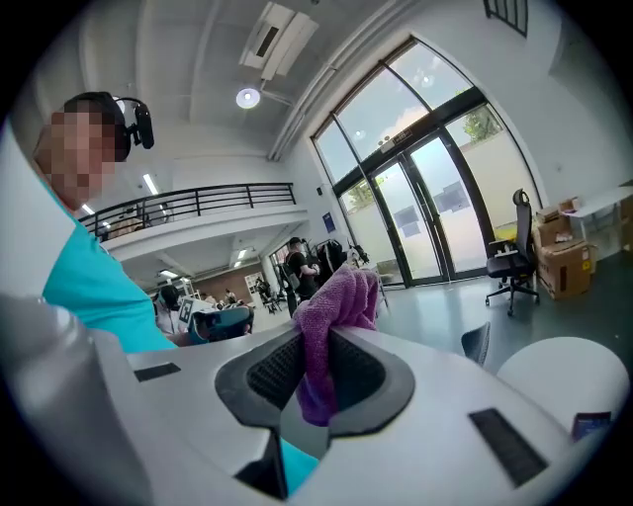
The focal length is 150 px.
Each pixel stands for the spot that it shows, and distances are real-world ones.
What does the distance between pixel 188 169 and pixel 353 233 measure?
450.4cm

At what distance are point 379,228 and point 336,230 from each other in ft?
3.240

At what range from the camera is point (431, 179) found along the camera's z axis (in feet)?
6.663

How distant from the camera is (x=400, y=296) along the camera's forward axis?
8.320ft

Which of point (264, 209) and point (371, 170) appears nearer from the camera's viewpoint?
point (371, 170)

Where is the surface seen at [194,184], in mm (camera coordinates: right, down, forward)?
(-2962, -1591, 2808)

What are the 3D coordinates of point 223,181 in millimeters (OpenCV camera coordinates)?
(-2391, -1748, 3206)

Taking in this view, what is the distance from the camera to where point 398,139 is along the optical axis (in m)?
2.164

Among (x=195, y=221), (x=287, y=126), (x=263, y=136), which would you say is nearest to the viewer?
(x=195, y=221)

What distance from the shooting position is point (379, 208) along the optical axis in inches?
112.83

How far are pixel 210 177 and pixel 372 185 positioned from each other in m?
3.869

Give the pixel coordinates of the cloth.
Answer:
(316, 343)

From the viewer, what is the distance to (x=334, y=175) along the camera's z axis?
355.2 centimetres

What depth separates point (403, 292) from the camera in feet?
8.849

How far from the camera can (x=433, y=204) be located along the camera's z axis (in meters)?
2.113

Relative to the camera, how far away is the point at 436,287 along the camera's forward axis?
7.324ft

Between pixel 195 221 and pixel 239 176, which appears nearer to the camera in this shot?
pixel 195 221

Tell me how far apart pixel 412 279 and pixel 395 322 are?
1.286 meters
